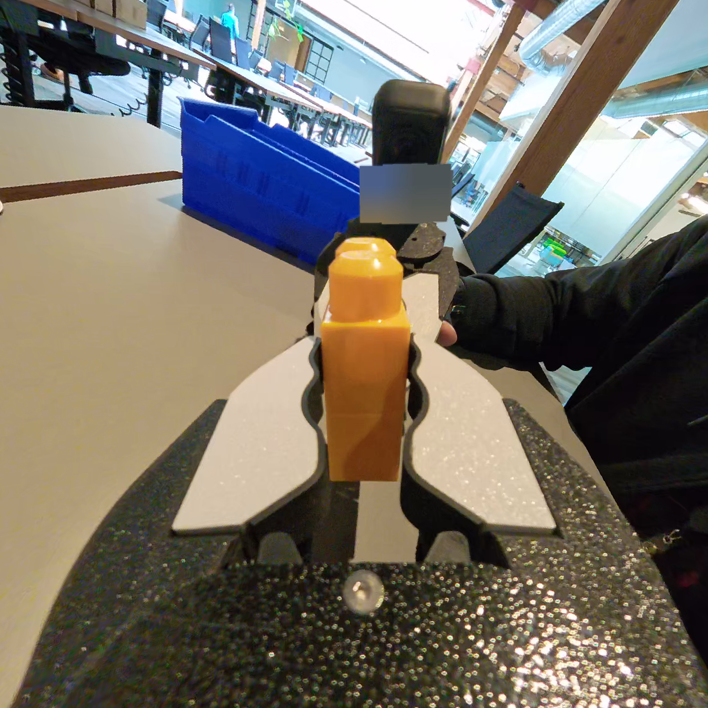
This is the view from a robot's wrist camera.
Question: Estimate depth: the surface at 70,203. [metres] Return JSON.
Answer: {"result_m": 0.311}

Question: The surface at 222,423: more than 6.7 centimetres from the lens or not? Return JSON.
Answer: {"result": true}

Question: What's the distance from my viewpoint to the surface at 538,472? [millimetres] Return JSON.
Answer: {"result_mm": 71}

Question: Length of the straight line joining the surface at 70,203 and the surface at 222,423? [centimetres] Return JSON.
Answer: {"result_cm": 34.6}

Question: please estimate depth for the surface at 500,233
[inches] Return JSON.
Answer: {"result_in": 42.1}

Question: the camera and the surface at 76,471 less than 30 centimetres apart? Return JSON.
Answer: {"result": true}

